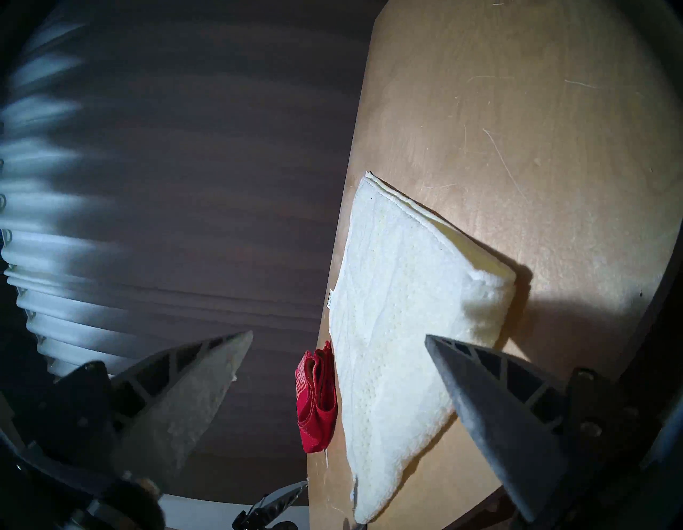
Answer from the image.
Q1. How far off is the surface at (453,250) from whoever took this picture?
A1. It's about 14.9 cm away.

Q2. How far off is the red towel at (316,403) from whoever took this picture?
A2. It's about 46.4 cm away.

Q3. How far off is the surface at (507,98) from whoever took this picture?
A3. It's about 12.7 cm away.

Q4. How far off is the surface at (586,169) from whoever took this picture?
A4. It's about 8.4 cm away.

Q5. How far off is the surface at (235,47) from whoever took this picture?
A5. It's about 84.6 cm away.

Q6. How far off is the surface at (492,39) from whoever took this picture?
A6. It's about 13.5 cm away.

